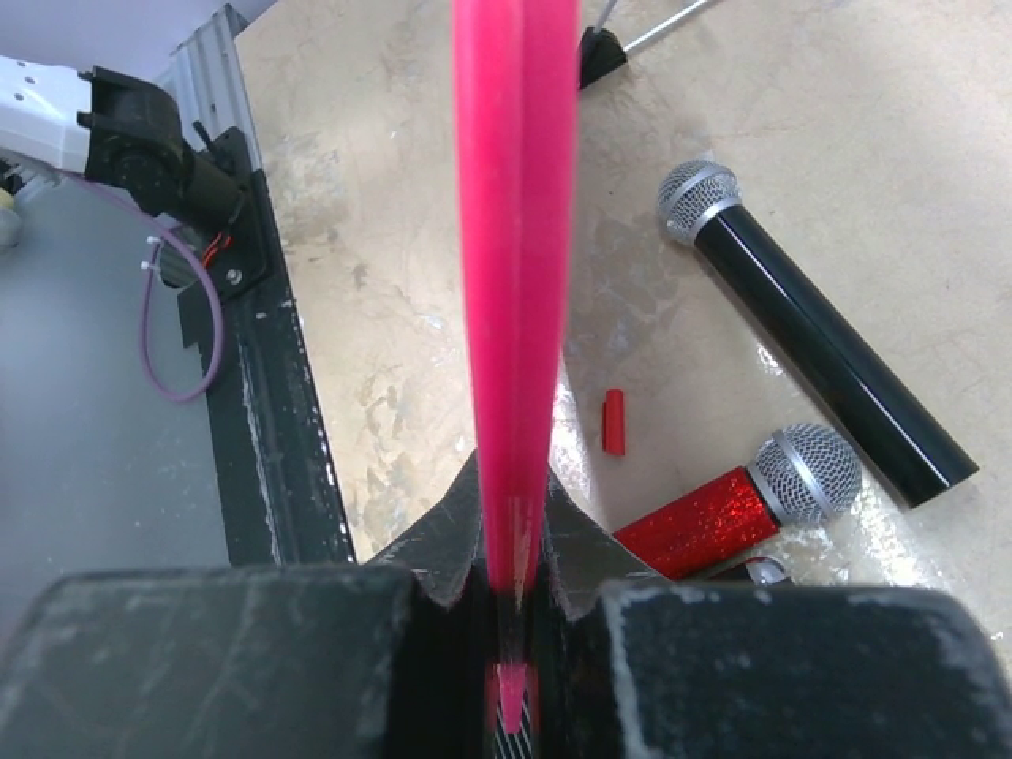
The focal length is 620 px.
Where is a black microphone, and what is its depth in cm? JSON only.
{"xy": [908, 446], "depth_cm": 29.4}
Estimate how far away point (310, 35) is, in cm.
64.3
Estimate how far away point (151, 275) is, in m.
0.635
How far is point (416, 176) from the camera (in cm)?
52.2
